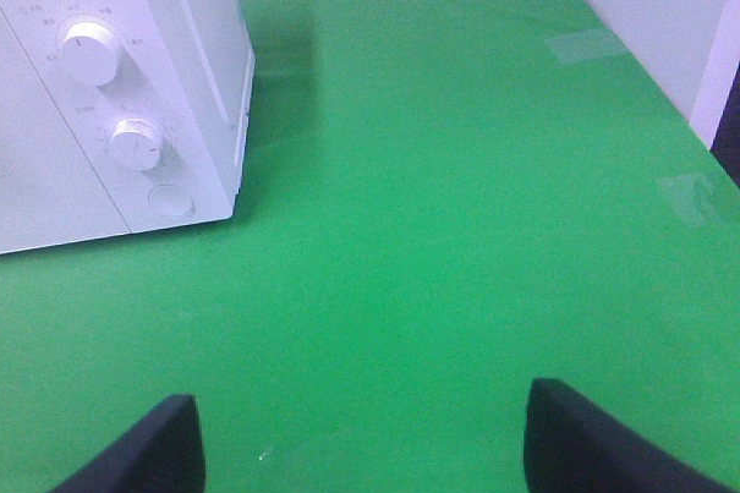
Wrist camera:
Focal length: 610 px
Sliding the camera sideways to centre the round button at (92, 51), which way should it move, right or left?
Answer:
Left.
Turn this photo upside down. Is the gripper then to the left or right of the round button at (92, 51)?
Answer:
Left.
